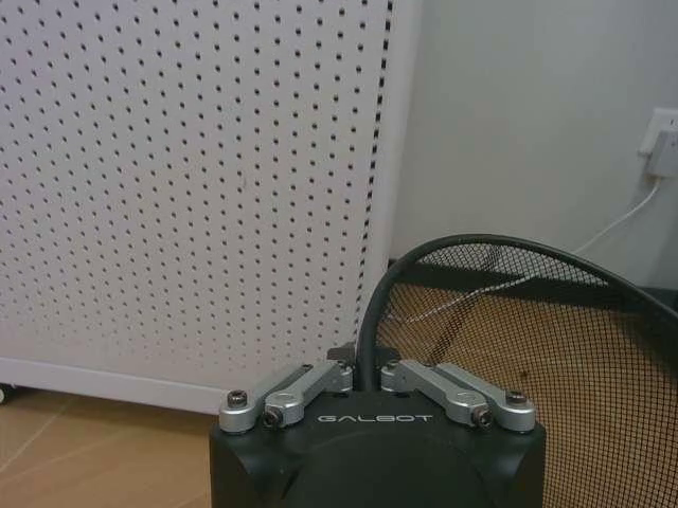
depth reading for the spot at (180,37): 365 millimeters
the spot at (363,175) z distance from camera: 401 millimeters
Distance (the spot at (257,300), the spot at (136,57)): 266 millimeters
farther from lens, the spot at (257,300) or the spot at (382,142): The spot at (257,300)
